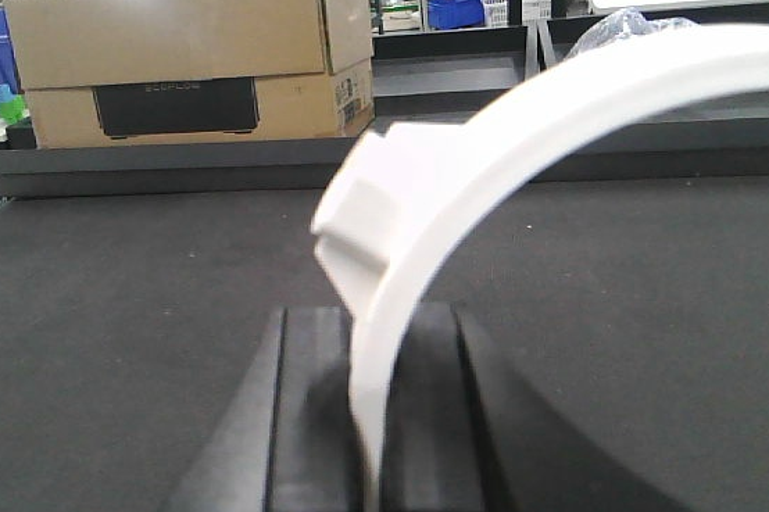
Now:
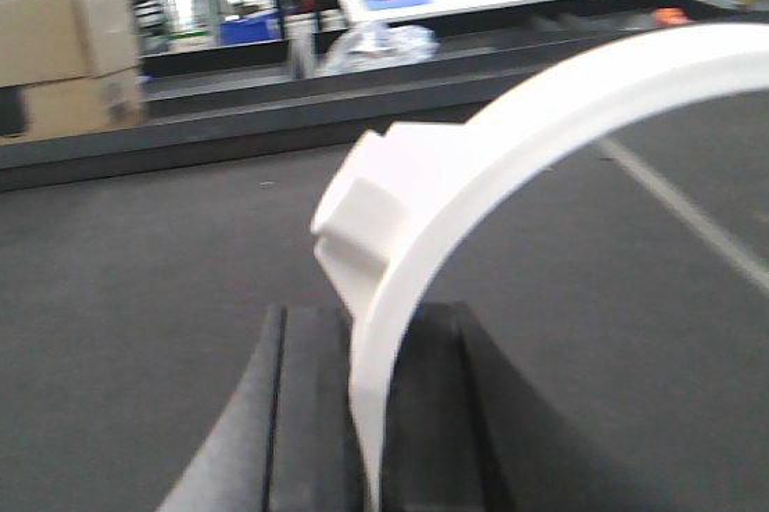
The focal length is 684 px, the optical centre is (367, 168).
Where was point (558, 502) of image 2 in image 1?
on the gripper
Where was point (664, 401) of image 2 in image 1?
[673, 405]
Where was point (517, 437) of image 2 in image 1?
on the gripper
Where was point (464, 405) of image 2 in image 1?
on the gripper
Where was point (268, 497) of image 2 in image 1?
on the gripper
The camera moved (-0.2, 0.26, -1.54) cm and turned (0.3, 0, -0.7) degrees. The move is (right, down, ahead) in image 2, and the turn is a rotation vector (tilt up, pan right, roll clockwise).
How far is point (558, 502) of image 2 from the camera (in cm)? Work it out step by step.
Same point in image 1: it moves with the camera, so can't triangulate
Depth ≈ 6.9 cm
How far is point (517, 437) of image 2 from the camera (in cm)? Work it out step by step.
Same point in image 1: it moves with the camera, so can't triangulate
Depth ≈ 7.9 cm
